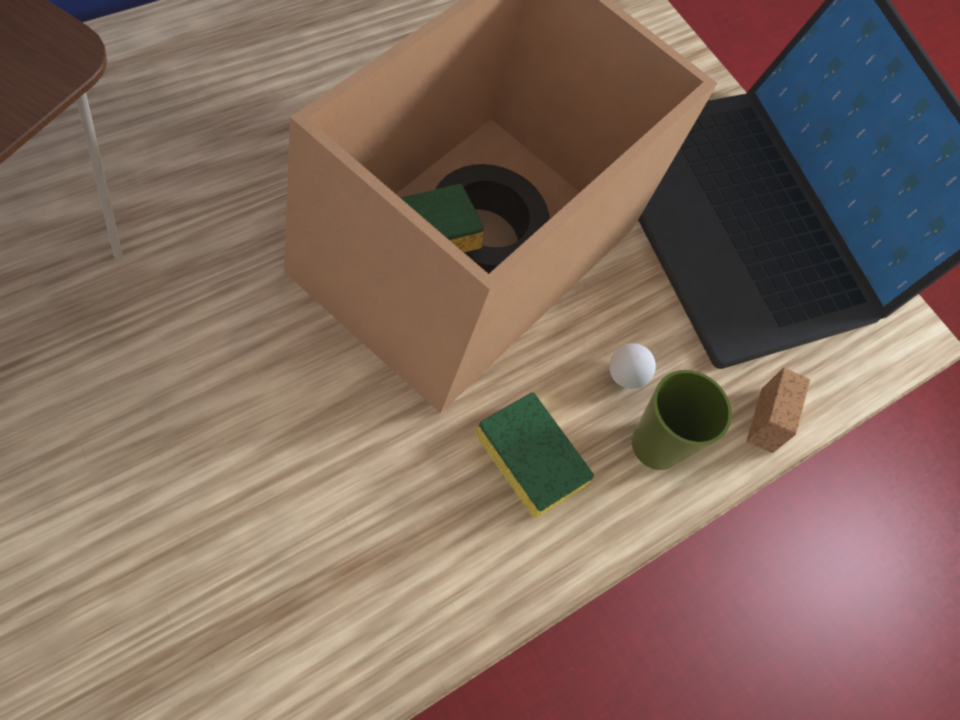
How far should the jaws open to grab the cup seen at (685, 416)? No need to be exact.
10 cm
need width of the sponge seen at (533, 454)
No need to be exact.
7 cm
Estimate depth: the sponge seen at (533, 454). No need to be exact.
87 cm
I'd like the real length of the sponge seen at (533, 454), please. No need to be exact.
10 cm
